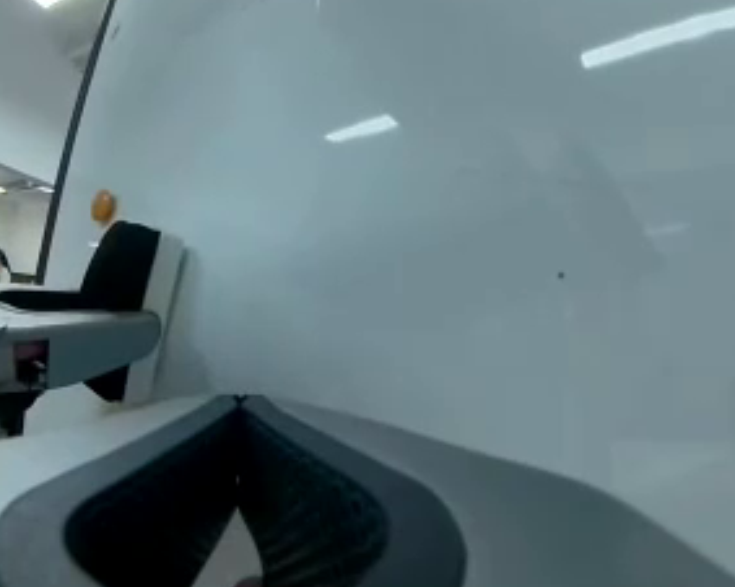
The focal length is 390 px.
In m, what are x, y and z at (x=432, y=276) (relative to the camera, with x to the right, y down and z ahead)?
(0.028, -0.007, 0.177)

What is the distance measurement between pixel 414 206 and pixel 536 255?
0.056m

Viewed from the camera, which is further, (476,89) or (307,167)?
(307,167)

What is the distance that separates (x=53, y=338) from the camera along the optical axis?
140mm

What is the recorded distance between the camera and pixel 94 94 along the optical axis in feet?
1.067

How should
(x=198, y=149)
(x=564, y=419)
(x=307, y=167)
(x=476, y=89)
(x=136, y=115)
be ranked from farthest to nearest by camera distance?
(x=136, y=115) → (x=198, y=149) → (x=307, y=167) → (x=476, y=89) → (x=564, y=419)

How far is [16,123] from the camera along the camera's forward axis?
2.180m

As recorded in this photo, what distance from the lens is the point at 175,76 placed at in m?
0.266

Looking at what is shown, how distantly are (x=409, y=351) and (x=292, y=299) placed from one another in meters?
0.065

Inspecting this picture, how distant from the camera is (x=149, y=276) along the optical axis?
0.696ft

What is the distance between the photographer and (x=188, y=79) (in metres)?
0.257

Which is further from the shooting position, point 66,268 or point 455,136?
point 66,268

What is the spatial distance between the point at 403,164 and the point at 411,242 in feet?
0.125

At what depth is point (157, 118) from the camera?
0.268 metres

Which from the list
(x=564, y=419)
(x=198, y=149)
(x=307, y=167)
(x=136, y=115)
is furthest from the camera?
(x=136, y=115)

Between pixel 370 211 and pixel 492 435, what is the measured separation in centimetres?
11.0

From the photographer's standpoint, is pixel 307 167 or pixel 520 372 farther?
pixel 307 167

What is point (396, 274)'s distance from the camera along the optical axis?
7.19 inches

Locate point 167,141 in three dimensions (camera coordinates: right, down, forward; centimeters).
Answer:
(-15.2, -11.6, 26.0)

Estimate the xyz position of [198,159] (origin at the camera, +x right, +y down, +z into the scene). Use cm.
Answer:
(-11.4, -9.1, 24.1)

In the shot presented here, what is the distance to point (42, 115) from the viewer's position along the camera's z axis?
2.391 m

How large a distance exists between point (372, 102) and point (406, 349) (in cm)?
12.4

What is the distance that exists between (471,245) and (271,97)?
0.500 feet
